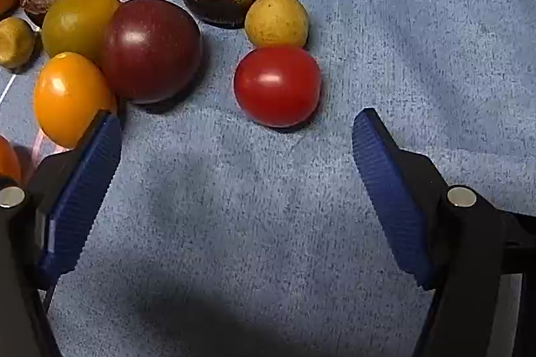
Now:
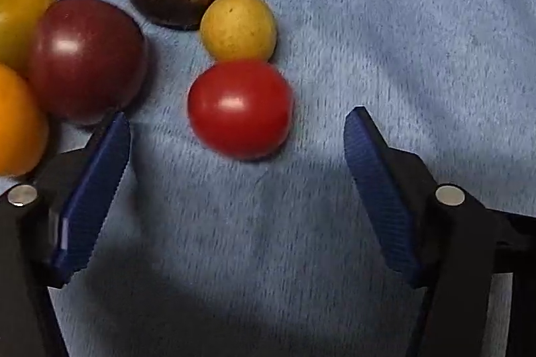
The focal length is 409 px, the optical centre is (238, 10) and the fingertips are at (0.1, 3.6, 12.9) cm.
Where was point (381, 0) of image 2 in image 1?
out of view
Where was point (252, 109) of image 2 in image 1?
[288, 84]
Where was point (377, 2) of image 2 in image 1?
[396, 0]
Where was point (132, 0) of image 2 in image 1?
[188, 3]
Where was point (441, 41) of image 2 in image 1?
[453, 30]
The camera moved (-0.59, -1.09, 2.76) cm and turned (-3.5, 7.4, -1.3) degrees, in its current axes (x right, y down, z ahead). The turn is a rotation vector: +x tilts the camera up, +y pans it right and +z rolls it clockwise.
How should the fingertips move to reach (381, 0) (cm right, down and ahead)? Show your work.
Same point in image 1: out of view, so can't triangulate
Estimated depth ≈ 14.9 cm
Right of the camera ≈ 5.5 cm
Down from the camera ≈ -0.4 cm
Offset = (right, down, depth) − fingertips = (5.5, -0.4, 14.9) − (0.1, 3.6, 12.9) = (5.4, -4.0, 2.0) cm
Is that point where the fingertips would close? no
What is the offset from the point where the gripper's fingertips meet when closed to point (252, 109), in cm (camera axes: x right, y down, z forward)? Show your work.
Same point in image 1: (288, 84)
Lens distortion: small
Corrected for the turn = (288, 84) rotated by (3.5, -7.4, 1.3) degrees = (233, 58)
Parallax in y = 58 − 109 = -51 px
Pixels from centre = 58 − 10 = 48 px
Depth = (focal length × move down − pixels from centre × move ahead) ÷ parallax = (409 × (-1.09) − 48 × 2.76) ÷ (-51) = (-445.81 − 132.48) ÷ (-51) = -578.29 ÷ (-51) = 11.3 cm
Right of the camera = (x − centre x) × depth ÷ focal length = (252 − 238) × 11.3 ÷ 409 = 0.4 cm
Down from the camera = (y − centre y) × depth ÷ focal length = (109 − 10) × 11.3 ÷ 409 = 2.7 cm
Offset = (right, down, depth) − fingertips = (0.4, 2.7, 11.3) − (0.1, 3.6, 12.9) = (0.3, -0.9, -1.6) cm
Is that point where the fingertips would close? maybe
